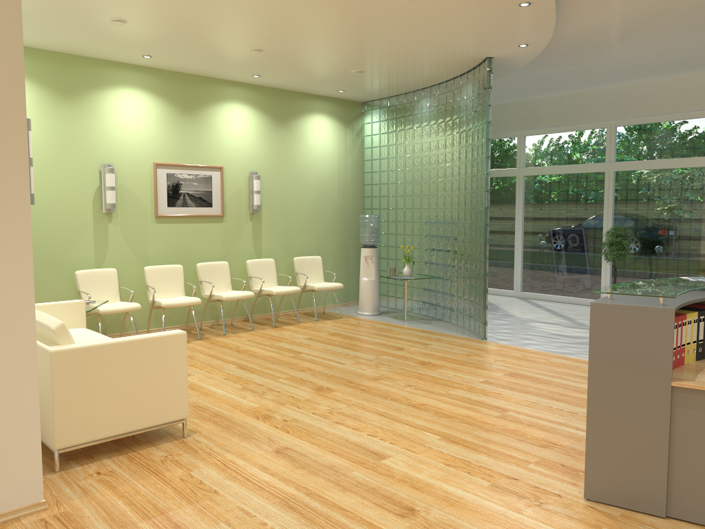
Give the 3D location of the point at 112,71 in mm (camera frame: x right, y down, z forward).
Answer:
(-2873, -2312, 7310)

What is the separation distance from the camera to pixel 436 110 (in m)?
8.69

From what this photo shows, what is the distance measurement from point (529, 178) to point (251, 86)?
5.19m

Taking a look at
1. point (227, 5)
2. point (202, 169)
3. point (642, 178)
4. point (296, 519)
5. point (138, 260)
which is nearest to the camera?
point (296, 519)

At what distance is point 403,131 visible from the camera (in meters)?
9.38

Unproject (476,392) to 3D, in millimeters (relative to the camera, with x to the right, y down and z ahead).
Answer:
(1073, 1103, 5272)

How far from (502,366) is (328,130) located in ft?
16.5

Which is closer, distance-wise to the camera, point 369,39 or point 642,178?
point 369,39

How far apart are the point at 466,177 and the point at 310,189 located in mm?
2592

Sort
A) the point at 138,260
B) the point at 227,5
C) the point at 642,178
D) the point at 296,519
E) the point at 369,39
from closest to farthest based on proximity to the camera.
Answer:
the point at 296,519
the point at 227,5
the point at 369,39
the point at 138,260
the point at 642,178

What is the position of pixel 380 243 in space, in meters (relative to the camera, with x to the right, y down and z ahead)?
(0.45, -0.34, 9.94)

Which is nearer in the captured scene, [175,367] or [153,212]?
[175,367]

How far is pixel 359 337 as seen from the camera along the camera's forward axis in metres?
7.60

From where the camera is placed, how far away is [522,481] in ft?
11.6

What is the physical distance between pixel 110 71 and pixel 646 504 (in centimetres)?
701

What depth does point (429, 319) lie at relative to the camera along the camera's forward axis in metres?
8.81

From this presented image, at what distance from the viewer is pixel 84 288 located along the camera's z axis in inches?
277

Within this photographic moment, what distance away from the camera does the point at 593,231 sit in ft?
33.0

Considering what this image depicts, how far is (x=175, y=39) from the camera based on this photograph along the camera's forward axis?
6399mm

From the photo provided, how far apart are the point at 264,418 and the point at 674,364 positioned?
9.20 ft

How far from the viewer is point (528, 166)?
10.9 metres

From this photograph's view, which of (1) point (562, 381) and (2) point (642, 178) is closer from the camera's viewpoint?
(1) point (562, 381)

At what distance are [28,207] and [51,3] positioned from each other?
10.3ft
